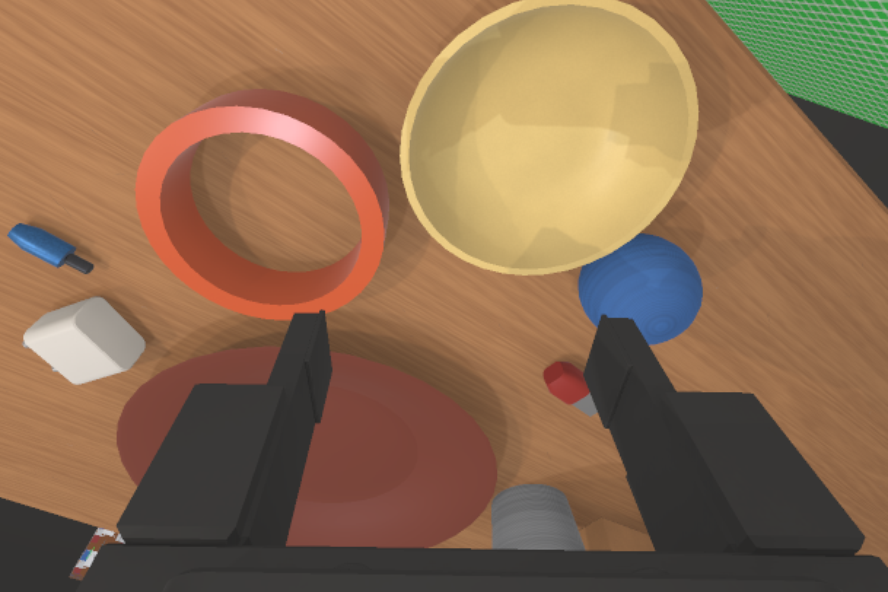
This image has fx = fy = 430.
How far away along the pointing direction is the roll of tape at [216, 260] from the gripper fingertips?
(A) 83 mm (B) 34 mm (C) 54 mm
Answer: A
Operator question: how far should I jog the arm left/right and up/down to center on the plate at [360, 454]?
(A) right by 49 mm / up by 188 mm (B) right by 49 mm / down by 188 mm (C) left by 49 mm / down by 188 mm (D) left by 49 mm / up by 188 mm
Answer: C
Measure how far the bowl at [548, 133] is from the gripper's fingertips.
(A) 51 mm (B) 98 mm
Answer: B
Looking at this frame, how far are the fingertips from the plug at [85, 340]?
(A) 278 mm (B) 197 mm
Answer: B
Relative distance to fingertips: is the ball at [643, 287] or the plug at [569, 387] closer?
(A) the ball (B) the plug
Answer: A
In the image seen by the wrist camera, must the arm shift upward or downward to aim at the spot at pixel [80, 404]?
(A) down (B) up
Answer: A
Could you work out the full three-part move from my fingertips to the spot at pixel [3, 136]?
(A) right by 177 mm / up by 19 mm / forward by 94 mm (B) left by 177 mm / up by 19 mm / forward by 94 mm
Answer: B
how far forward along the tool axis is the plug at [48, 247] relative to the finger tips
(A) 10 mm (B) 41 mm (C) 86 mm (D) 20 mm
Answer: C
